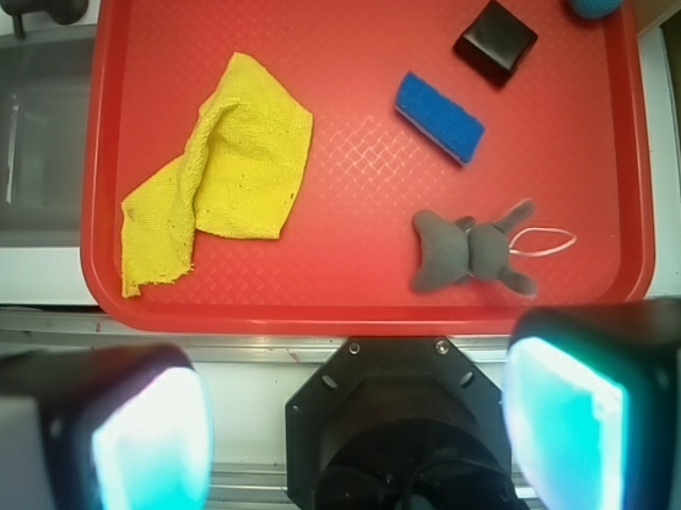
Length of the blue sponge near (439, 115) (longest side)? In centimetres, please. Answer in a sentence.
Physically, the blue sponge near (439, 115) is about 6.9cm in length.
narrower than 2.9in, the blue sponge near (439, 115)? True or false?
true
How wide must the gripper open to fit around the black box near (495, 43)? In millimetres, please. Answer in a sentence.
Measured across, the black box near (495, 43) comes to 44mm.
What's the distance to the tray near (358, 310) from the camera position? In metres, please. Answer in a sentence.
The estimated depth of the tray near (358, 310) from the camera is 0.287m.
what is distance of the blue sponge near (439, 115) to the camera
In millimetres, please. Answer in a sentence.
From the lens, the blue sponge near (439, 115) is about 282mm away.
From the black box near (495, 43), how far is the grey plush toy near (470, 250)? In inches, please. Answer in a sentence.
From the black box near (495, 43) to the grey plush toy near (470, 250) it is 5.9in.
